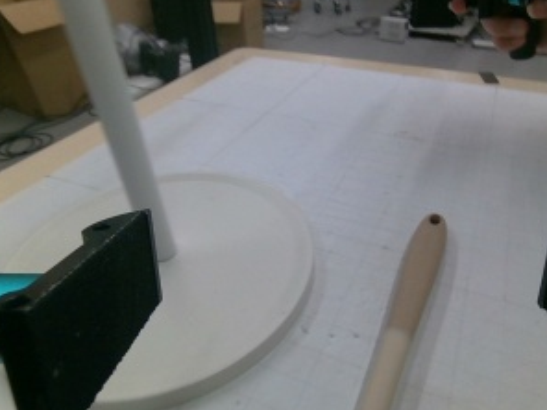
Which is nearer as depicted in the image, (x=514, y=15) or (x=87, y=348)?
(x=87, y=348)

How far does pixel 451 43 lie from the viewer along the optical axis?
2.676 metres

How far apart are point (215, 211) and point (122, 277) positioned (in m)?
0.242

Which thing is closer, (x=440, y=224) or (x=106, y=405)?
(x=106, y=405)

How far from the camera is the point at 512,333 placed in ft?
0.734

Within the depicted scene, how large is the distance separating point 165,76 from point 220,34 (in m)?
0.426

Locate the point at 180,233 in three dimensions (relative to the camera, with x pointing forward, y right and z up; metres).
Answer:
(0.301, -0.067, -0.021)

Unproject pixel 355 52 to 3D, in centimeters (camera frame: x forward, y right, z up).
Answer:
(261.0, 54.6, 100.8)

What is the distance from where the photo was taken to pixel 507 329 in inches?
8.87

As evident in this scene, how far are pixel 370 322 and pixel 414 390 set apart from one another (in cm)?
4.7

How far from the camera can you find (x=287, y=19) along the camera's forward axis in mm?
3388

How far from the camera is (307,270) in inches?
10.28

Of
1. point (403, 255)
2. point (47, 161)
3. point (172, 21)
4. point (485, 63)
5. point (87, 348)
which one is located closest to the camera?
point (87, 348)

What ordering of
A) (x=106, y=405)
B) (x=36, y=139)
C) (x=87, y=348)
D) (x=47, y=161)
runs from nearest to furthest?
(x=87, y=348) < (x=106, y=405) < (x=47, y=161) < (x=36, y=139)

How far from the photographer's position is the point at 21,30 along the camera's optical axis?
1738mm

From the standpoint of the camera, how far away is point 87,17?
188 millimetres

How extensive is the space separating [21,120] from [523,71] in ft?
8.879

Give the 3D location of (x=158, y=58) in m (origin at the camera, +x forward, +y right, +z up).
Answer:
(2.275, -0.632, 0.812)

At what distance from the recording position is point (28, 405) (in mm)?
58

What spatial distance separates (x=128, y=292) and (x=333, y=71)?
0.576m

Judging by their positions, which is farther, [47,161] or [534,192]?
[47,161]

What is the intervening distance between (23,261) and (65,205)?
8.2cm

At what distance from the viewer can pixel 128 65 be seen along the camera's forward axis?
2.310 m
